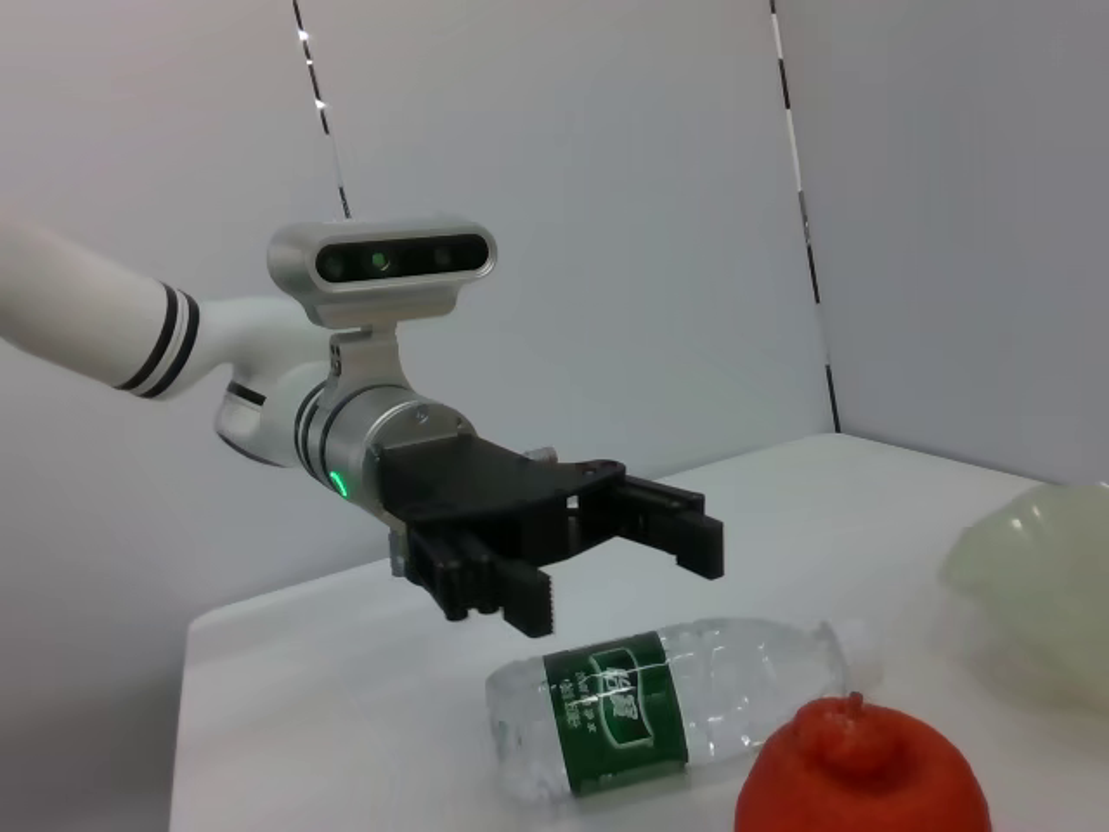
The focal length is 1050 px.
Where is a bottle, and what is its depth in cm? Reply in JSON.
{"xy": [621, 711], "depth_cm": 45.9}
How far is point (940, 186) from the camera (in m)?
0.773
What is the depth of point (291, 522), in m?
0.882
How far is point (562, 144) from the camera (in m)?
0.885
